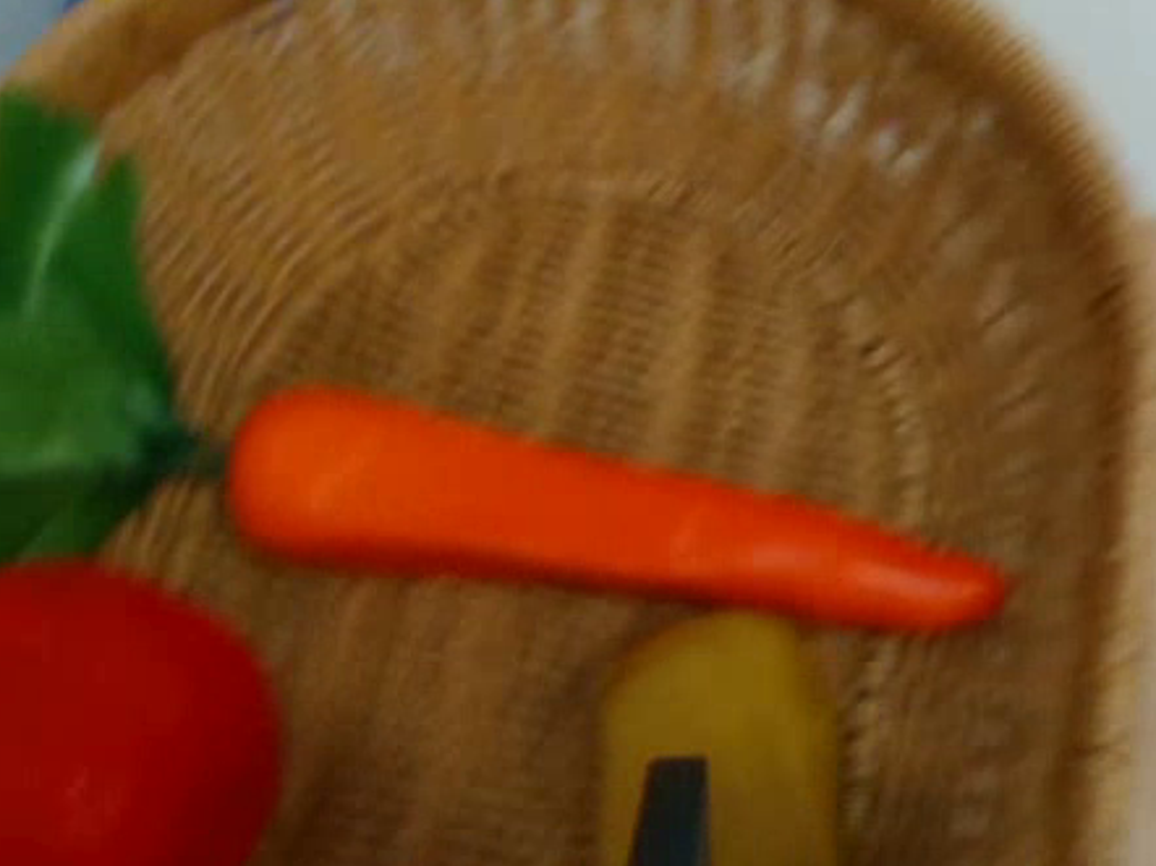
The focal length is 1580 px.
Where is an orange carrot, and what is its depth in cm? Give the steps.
Pixel: (589, 519)
Edges: (231, 459), (996, 612)
Size in pixels = sqrt((996 - 231)^2 + (612 - 459)^2) = 780 px
Real size ≈ 17.3 cm
Depth = focal length * real size / size in pixels = 1580 * 17.3 / 780 = 35.0 cm
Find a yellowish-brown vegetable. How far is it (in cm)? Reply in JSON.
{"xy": [746, 778], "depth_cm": 31.0}
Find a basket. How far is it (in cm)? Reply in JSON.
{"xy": [746, 226], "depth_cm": 41.5}
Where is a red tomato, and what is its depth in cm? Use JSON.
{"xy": [100, 752], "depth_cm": 29.6}
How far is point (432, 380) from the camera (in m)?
0.40
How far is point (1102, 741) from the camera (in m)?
0.30
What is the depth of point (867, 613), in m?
0.36
